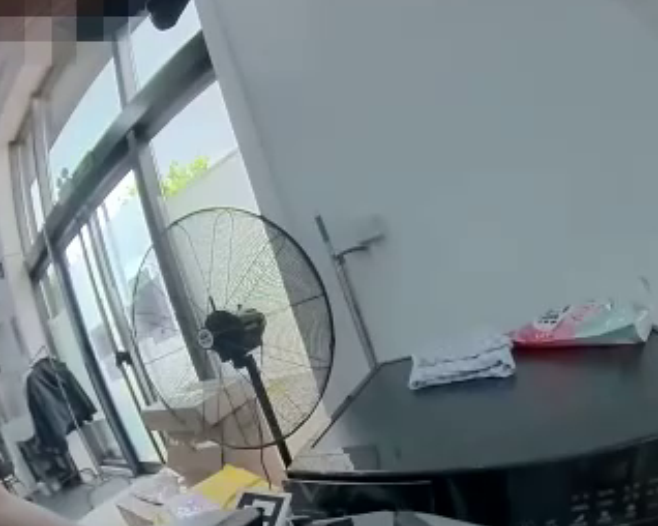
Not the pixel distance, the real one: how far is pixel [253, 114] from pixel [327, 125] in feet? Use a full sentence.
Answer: distance from pixel [253, 114] to pixel [327, 125] is roughly 1.1 feet
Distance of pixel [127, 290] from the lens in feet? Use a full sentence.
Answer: The camera sees pixel [127, 290] at a depth of 7.0 feet.
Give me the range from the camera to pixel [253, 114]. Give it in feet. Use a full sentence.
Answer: Pixel [253, 114] is at a depth of 4.1 feet.
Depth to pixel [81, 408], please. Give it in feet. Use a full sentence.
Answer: Relative to the camera, pixel [81, 408] sits at a depth of 7.5 feet.
